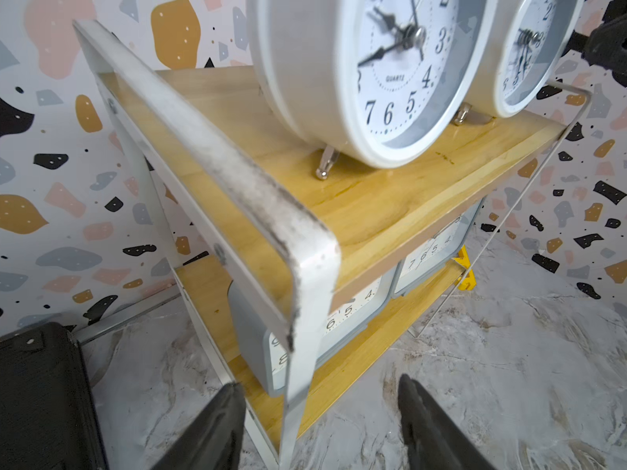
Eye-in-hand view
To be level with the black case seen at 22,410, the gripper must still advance 10.2cm.
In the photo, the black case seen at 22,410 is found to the left of the gripper.
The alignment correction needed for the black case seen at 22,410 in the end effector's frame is 29.9cm left and 16.8cm down.
